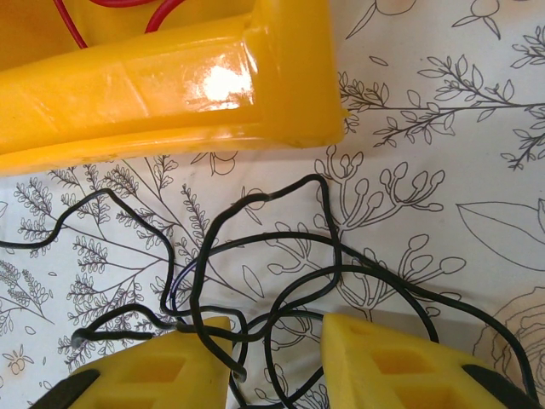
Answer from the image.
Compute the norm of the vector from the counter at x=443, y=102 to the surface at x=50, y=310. 16 centimetres
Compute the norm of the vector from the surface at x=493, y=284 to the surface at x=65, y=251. 15 centimetres
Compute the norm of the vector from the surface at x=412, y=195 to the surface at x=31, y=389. 17 centimetres
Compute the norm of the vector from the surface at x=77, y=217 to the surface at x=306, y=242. 9 centimetres
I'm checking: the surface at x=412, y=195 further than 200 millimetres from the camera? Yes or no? No
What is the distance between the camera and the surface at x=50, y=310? 14 centimetres
